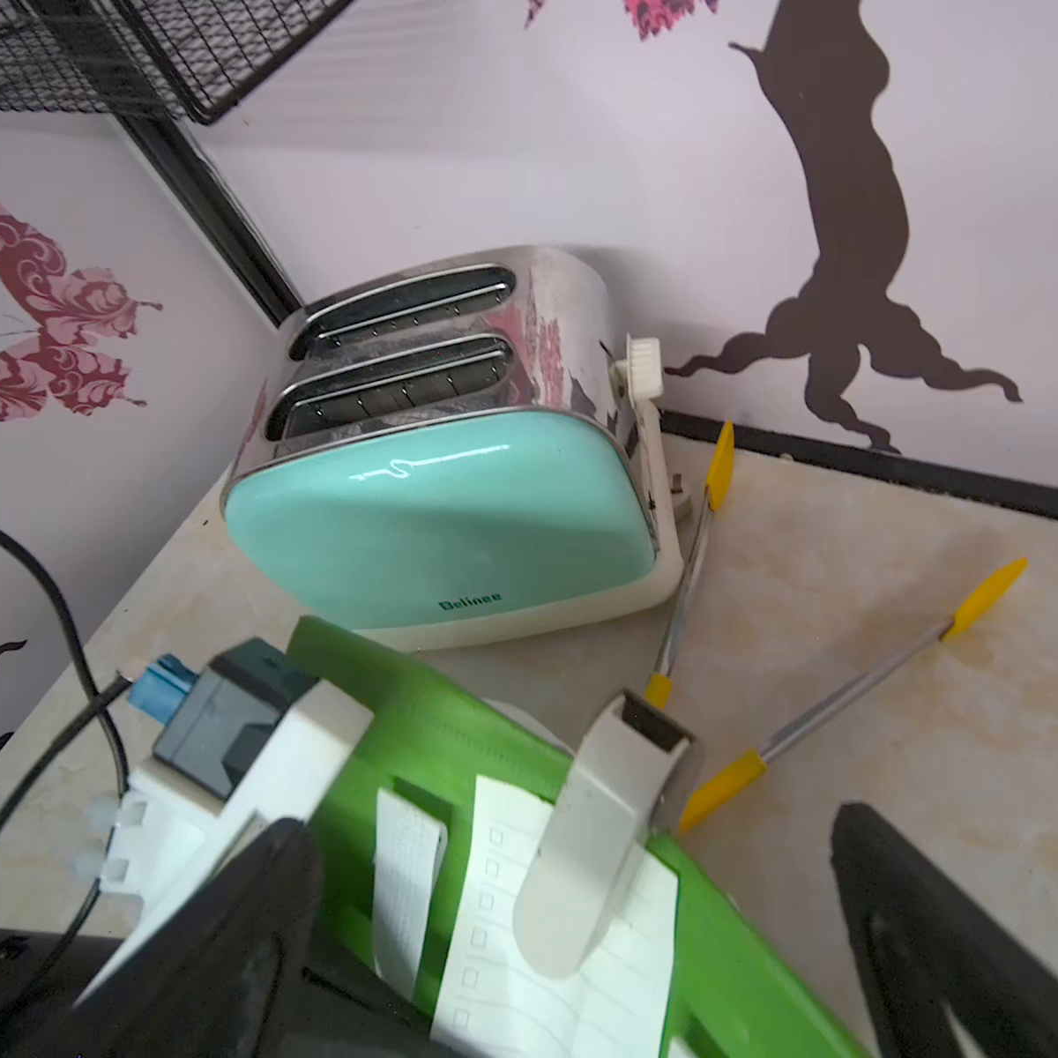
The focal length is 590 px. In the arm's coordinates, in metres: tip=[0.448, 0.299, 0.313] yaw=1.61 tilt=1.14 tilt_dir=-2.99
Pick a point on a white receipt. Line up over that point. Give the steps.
White receipt: pixel (409, 831)
Spot straight below the gripper: (646, 910)
Offset right in the image ≈ -0.081 m
Offset up in the image ≈ 0.024 m
Image right, in the arm's axes = (cos(yaw), sin(yaw)) = (cos(1.61), sin(1.61)) = (-0.039, 0.999)
Image up, in the arm's axes = (-sin(yaw), cos(yaw)) = (-0.999, -0.039)
Move = offset right × image right + offset up × image up = -0.081 × (-0.039, 0.999) + 0.024 × (-0.999, -0.039) = (-0.021, -0.082) m
Goal = tip + move = (0.448, 0.299) + (-0.021, -0.082) = (0.427, 0.217) m
Distance to move = √((-0.021)² + (-0.082)²) = 0.085 m
Lined up already (within 0.02 m)? 0.085 ≥ 0.02, so no
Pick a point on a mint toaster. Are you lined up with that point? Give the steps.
Mint toaster: pixel (450, 490)
Spot straight below the gripper: (646, 910)
Offset right in the image ≈ -0.101 m
Offset up in the image ≈ 0.185 m
Image right, in the arm's axes = (cos(yaw), sin(yaw)) = (cos(1.61), sin(1.61)) = (-0.039, 0.999)
Image up, in the arm's axes = (-sin(yaw), cos(yaw)) = (-0.999, -0.039)
Move = offset right × image right + offset up × image up = -0.101 × (-0.039, 0.999) + 0.185 × (-0.999, -0.039) = (-0.181, -0.108) m
Goal = tip + move = (0.448, 0.299) + (-0.181, -0.108) = (0.267, 0.191) m
Distance to move = √((-0.181)² + (-0.108)²) = 0.211 m
Lined up (within 0.02 m)? 0.211 ≥ 0.02, so no
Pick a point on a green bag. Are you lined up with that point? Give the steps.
Green bag: pixel (438, 740)
Spot straight below the gripper: (646, 910)
Offset right in the image ≈ -0.068 m
Offset up in the image ≈ 0.047 m
Image right, in the arm's axes = (cos(yaw), sin(yaw)) = (cos(1.61), sin(1.61)) = (-0.039, 0.999)
Image up, in the arm's axes = (-sin(yaw), cos(yaw)) = (-0.999, -0.039)
Move = offset right × image right + offset up × image up = -0.068 × (-0.039, 0.999) + 0.047 × (-0.999, -0.039) = (-0.044, -0.070) m
Goal = tip + move = (0.448, 0.299) + (-0.044, -0.070) = (0.404, 0.229) m
Distance to move = √((-0.044)² + (-0.070)²) = 0.083 m
Lined up (within 0.02 m)? 0.083 ≥ 0.02, so no
